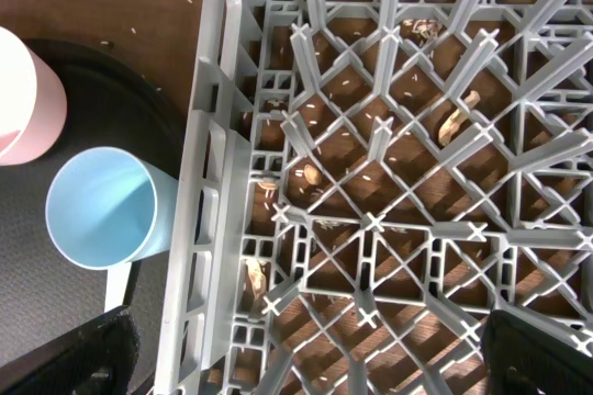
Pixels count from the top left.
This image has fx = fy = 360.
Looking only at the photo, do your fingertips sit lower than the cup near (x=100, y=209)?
Yes.
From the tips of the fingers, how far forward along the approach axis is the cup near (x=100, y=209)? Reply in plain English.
It's 15.9 cm.
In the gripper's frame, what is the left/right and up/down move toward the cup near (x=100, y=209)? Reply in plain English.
To line the gripper up with the cup near (x=100, y=209) in its own frame, it should move 15.1 cm to the left and 4.4 cm down.
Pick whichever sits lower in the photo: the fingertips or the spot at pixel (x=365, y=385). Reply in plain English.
In the photo, the spot at pixel (x=365, y=385) appears lower than the fingertips.
